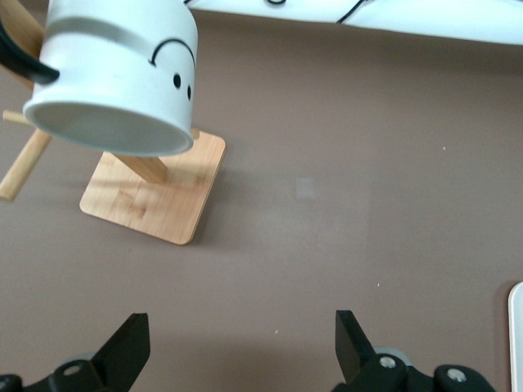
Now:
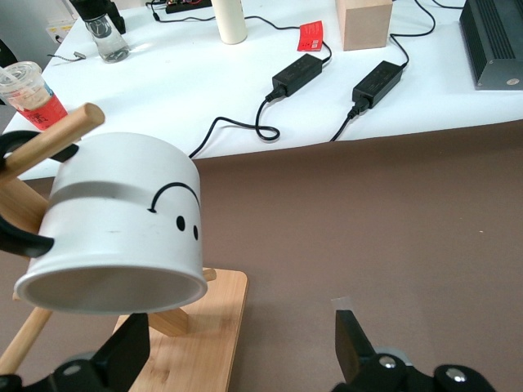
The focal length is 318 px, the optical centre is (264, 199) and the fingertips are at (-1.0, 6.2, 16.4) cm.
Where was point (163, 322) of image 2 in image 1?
[143, 168]
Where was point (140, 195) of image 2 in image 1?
[141, 44]
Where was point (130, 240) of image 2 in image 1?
[131, 87]
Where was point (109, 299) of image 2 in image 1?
[104, 137]
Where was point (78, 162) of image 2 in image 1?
out of view
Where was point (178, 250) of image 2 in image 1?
[173, 106]
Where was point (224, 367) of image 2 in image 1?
[193, 215]
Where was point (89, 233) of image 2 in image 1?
[93, 72]
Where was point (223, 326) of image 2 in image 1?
[197, 182]
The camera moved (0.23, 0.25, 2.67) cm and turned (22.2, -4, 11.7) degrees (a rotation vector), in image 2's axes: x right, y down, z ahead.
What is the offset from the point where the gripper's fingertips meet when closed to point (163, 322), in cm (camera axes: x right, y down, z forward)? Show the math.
In image 1: (143, 168)
Lens distortion: small
With the camera's turn undone = (143, 168) rotated by (-22.2, 4, -11.7) degrees = (171, 317)
Shift in x = 171 - 163 = 8 px, too small to triangulate
Depth by eye: about 34.0 cm
Right of the camera: about -10.9 cm
Down from the camera: about 13.3 cm
From the fingertips = (right, down, depth) - fingertips = (-10.9, 13.3, 34.0) - (-1.0, 6.2, 16.4) = (-9.9, 7.1, 17.6) cm
Is that point where the fingertips would close? no
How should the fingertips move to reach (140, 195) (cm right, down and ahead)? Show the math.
In image 1: (141, 44)
Lens distortion: small
With the camera's turn undone = (141, 44) rotated by (-22.2, 4, -11.7) degrees = (162, 201)
Shift in x = 162 - 140 = 22 px
Pixels from centre = 162 - 264 = -102 px
Depth = (focal length * move right - pixels from centre * move ahead) / shift = (318 * 0.23 - (-102) * 2.67) / 22 = (73.14 - (-272.34)) / 22 = 345.48 / 22 = 15.7 cm
Right of the camera = (x - centre x) * depth / focal length = (140 - 264) * 15.7 / 318 = -6.1 cm
Down from the camera = (y - centre y) * depth / focal length = (195 - 199) * 15.7 / 318 = -0.2 cm
From the fingertips = (right, down, depth) - fingertips = (-6.1, -0.2, 15.7) - (-1.0, 6.2, 16.4) = (-5.1, -6.4, -0.7) cm
Is that point where the fingertips would close? no
